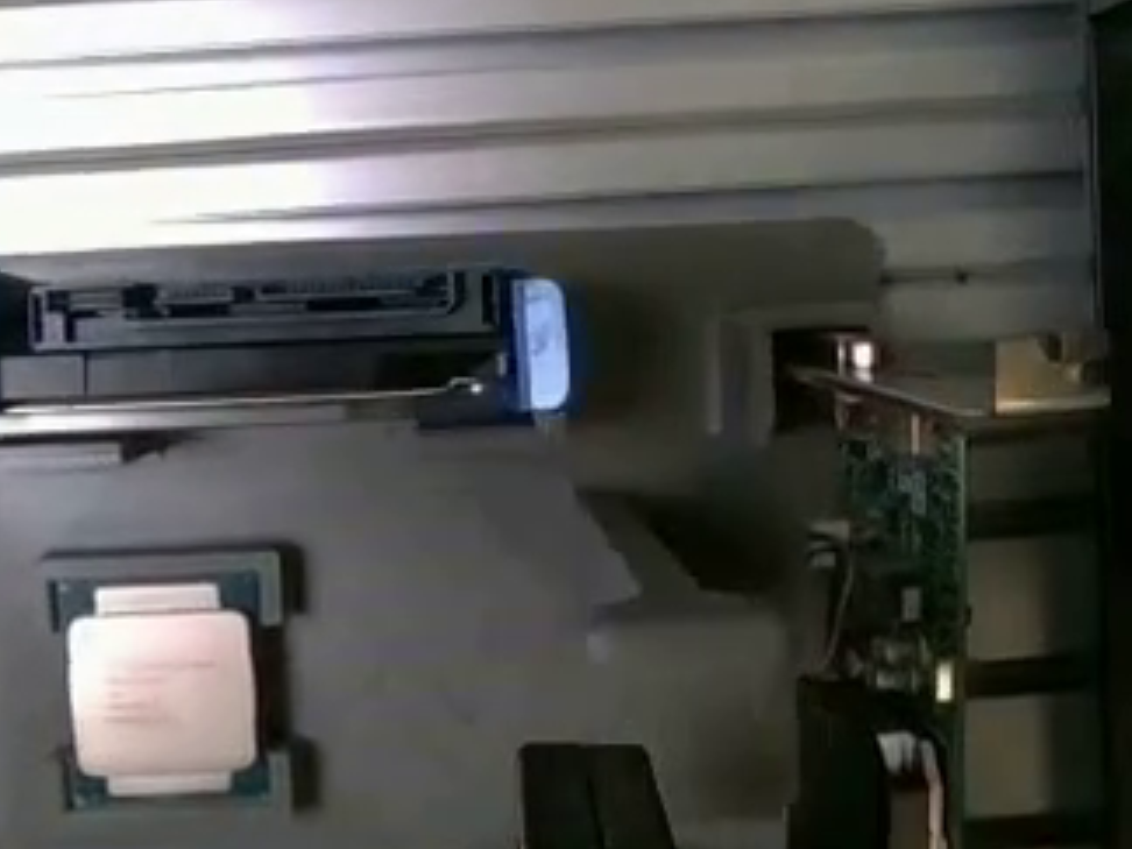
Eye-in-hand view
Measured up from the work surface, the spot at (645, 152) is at 0.0cm.
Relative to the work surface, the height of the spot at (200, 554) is 1.5cm.
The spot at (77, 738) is 2.1cm above the work surface.
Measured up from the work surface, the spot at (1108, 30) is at 1.6cm.
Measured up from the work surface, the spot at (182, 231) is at 0.0cm.
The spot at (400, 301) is 15.4cm above the work surface.
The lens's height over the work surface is 32.9cm.
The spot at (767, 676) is 14.5cm above the work surface.
